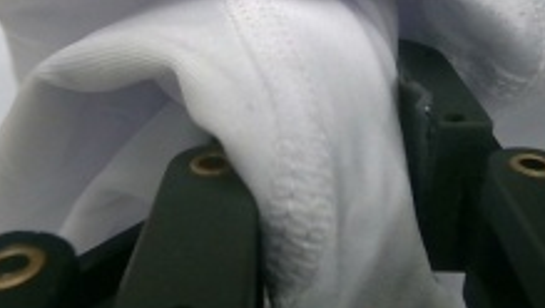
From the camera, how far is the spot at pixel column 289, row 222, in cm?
About 7.5 cm.

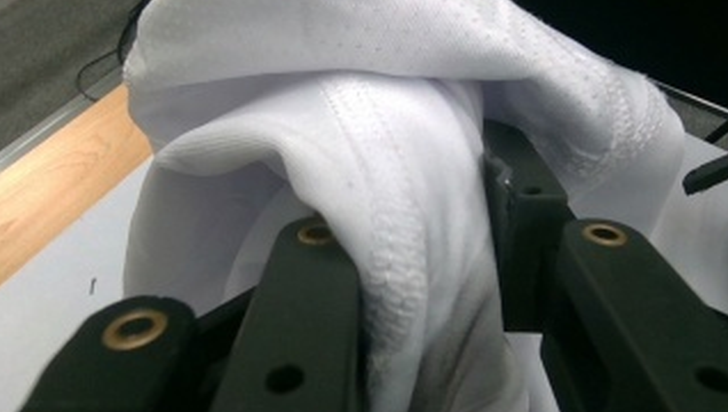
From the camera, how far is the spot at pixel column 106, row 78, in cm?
About 140.6 cm.

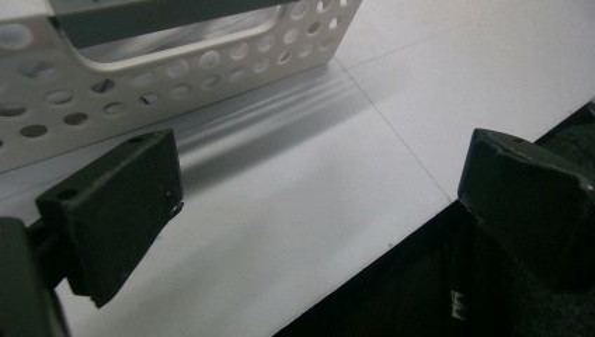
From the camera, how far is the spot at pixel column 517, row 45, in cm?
About 25.9 cm.

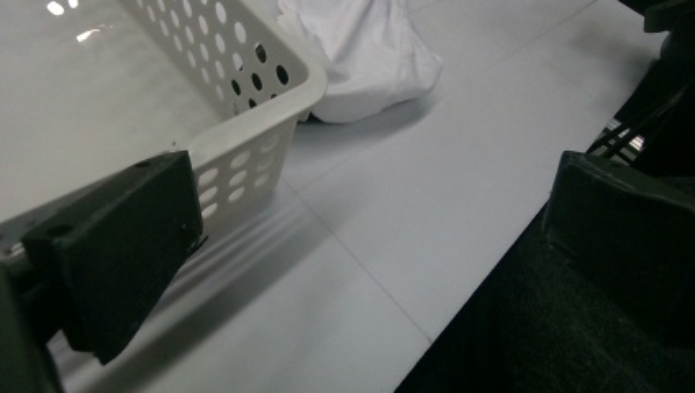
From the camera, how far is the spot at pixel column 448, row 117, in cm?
About 27.3 cm.

